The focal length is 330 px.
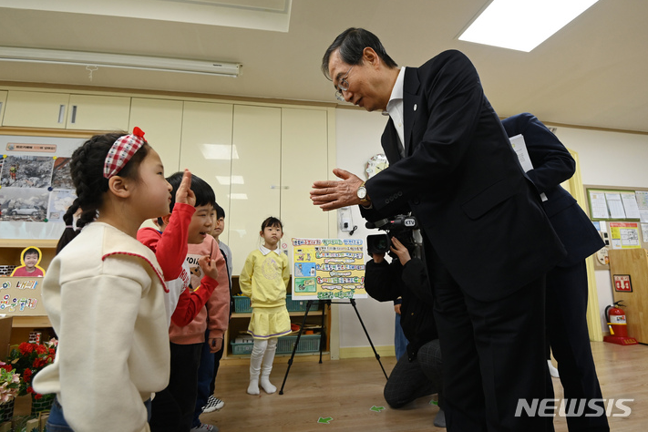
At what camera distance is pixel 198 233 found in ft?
4.07

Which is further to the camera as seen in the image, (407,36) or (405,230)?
(407,36)

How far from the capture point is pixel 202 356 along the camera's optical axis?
5.42 ft

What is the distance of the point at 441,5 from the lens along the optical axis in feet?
7.51

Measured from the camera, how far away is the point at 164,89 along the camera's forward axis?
3293mm

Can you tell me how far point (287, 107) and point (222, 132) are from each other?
2.40ft

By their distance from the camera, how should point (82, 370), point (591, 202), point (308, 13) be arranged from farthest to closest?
point (591, 202) > point (308, 13) > point (82, 370)

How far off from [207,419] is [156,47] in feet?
9.11

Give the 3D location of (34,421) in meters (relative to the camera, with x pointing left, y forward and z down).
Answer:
(1.27, 1.44, 0.90)

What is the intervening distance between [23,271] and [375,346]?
311 cm

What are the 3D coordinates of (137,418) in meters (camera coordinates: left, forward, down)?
(0.33, 0.58, 0.36)

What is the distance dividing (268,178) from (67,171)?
186cm

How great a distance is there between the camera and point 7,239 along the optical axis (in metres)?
2.91

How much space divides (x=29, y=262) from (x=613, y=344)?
5.69 metres

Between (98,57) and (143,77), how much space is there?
0.38m

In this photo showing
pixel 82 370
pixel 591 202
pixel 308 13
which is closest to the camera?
pixel 82 370

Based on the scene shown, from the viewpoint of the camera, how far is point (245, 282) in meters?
2.65

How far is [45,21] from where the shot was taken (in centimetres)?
240

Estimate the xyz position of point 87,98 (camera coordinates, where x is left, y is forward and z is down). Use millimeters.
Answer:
(2322, 3201, -1147)

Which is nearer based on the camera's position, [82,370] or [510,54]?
[82,370]

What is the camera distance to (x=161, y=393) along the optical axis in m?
0.96

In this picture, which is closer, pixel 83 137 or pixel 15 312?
pixel 15 312

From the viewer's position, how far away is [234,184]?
10.8ft
